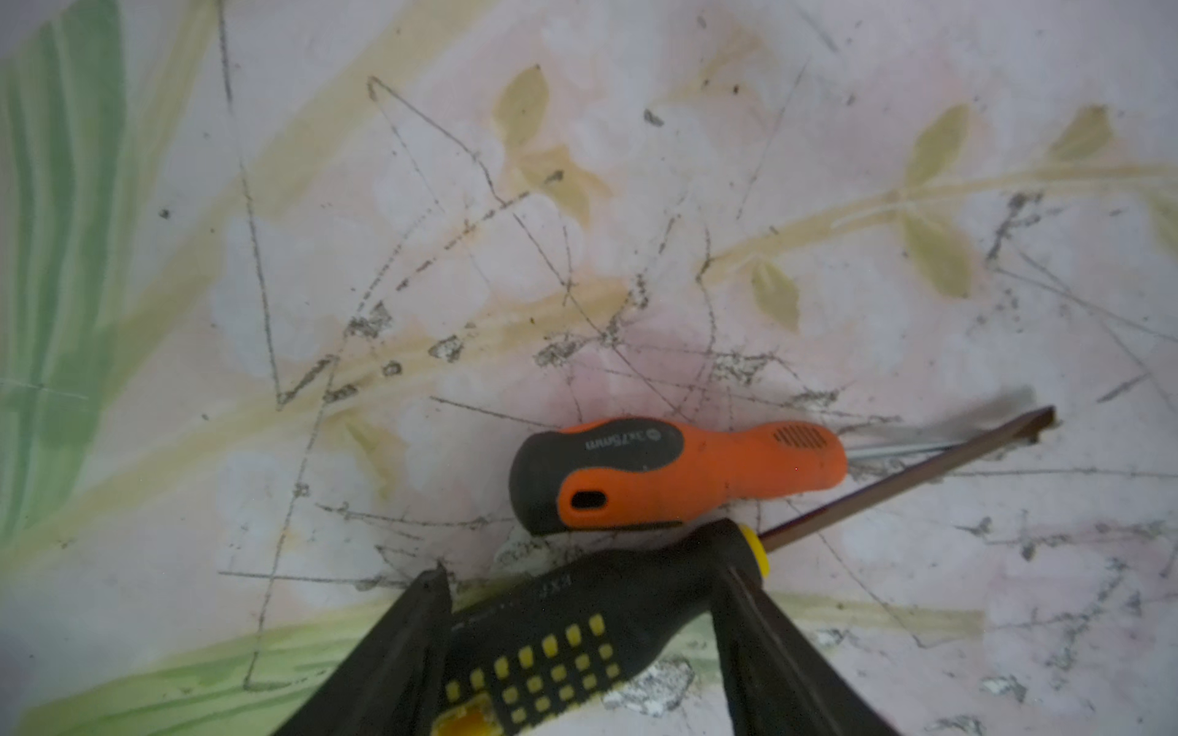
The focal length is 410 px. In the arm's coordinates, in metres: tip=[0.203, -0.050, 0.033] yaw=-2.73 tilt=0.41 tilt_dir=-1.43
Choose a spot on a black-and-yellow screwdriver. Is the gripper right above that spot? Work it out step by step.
Black-and-yellow screwdriver: pixel (573, 638)
Going straight down, the gripper lands at: (581, 591)
Error right in the picture ~ -0.002 m
Error up in the picture ~ -0.008 m
Picture right, in the arm's axes = (cos(yaw), sin(yaw)) = (cos(-2.73), sin(-2.73)) = (-0.916, -0.400)
Picture up, in the arm's axes = (-sin(yaw), cos(yaw)) = (0.400, -0.916)
Move = error right * picture right + error up * picture up = -0.002 * (-0.916, -0.400) + (-0.008) * (0.400, -0.916) = (-0.001, 0.008) m
New position = tip + move = (0.203, -0.050) + (-0.001, 0.008) = (0.202, -0.042) m
Distance to move = sqrt((-0.001)**2 + 0.008**2) = 0.008 m
Lined up (within 0.02 m)? 0.008 < 0.02, so yes
